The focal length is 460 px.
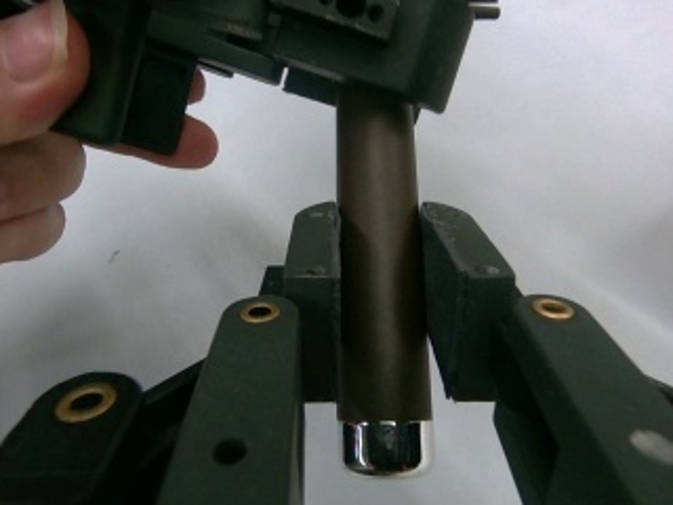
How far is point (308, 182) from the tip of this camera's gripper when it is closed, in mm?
149

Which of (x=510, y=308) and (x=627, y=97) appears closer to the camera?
(x=510, y=308)

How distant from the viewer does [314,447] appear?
0.549 feet

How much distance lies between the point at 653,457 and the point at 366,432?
0.051m

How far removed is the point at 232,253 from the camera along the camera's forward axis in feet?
0.766

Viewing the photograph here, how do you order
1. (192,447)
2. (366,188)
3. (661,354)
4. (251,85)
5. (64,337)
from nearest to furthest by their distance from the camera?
1. (192,447)
2. (366,188)
3. (661,354)
4. (64,337)
5. (251,85)

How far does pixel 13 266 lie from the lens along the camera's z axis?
266 mm

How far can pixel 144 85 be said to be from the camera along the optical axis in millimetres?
135

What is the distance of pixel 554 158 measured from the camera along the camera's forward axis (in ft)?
0.725

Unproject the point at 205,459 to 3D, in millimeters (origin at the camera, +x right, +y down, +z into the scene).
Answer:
(-14, 22, 48)

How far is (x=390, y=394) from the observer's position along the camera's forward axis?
88 millimetres

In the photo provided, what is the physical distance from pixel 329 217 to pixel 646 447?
6.8 centimetres

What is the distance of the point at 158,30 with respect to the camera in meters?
0.125

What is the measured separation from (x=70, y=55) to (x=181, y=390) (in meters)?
0.077

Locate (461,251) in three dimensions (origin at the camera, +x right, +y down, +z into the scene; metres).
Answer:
(0.023, 0.000, 0.084)

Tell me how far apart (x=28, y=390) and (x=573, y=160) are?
0.279 m

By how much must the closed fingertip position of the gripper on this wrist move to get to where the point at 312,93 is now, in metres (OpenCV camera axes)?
(-0.019, -0.057, 0.028)

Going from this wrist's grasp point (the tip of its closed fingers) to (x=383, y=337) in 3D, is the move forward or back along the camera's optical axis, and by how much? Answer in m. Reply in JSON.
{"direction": "back", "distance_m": 0.022}

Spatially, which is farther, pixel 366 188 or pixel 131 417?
pixel 366 188

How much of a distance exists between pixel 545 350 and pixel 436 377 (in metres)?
0.113

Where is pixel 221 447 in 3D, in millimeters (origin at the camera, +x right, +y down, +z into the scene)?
(-13, 21, 50)

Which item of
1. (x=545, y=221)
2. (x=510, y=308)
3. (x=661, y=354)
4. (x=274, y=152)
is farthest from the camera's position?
(x=274, y=152)

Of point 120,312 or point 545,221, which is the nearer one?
point 545,221

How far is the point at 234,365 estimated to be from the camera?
0.063 metres

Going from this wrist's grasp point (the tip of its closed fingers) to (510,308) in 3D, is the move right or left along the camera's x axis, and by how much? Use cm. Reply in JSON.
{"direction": "right", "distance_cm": 1.8}

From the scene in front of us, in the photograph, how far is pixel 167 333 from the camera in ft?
0.700

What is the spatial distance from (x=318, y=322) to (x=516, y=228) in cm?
15.0
